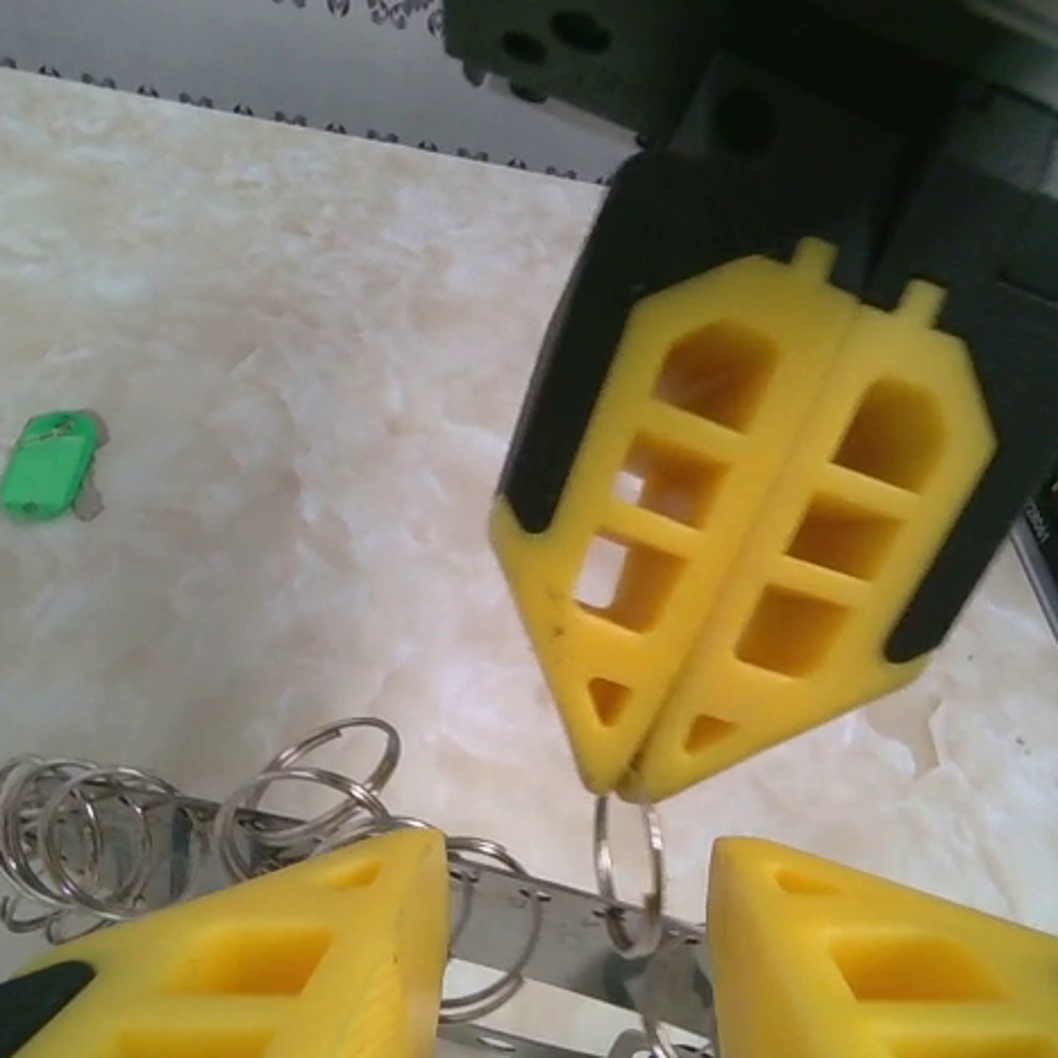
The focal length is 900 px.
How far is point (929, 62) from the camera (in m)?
0.081
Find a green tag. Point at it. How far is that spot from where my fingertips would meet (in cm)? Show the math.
Where the fingertips would meet: at (580, 878), depth: about 9.4 cm
Green tag: at (48, 464), depth: about 28.9 cm
Ahead = object depth - fingertip depth = 28.9 - 9.4 = 19.5 cm
Right of the fingertips: about -17.2 cm
Down from the fingertips: about -6.3 cm
Total distance = sqrt(ahead^2 + right^2 + down^2) = sqrt(19.5^2 + (-17.2)^2 + (-6.3)^2) = 26.8 cm
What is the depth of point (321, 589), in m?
0.283
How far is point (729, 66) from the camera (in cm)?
8.2
